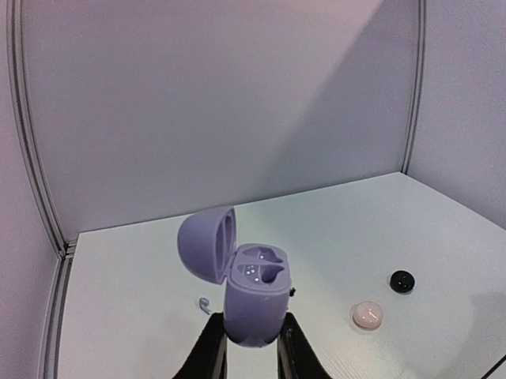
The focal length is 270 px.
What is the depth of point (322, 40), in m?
0.63
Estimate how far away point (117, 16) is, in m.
0.43
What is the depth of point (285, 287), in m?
0.08
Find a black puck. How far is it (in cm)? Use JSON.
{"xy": [401, 280], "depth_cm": 42.7}
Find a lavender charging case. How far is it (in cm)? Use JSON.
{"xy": [255, 270], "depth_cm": 8.4}
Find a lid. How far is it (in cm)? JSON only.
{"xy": [206, 234], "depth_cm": 8.0}
